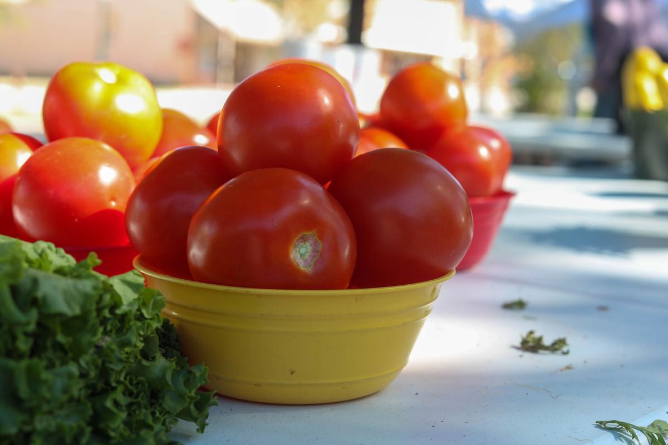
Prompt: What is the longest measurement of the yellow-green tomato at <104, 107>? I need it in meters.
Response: 0.071 m

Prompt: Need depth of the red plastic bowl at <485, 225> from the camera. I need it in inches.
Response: 33.2 in

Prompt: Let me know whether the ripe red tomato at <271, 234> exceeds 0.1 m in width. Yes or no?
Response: no

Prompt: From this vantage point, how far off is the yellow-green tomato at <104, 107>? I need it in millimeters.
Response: 682 mm

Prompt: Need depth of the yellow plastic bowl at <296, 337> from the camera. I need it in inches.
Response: 21.2 in

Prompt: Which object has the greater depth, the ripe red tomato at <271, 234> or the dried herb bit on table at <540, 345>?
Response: the dried herb bit on table

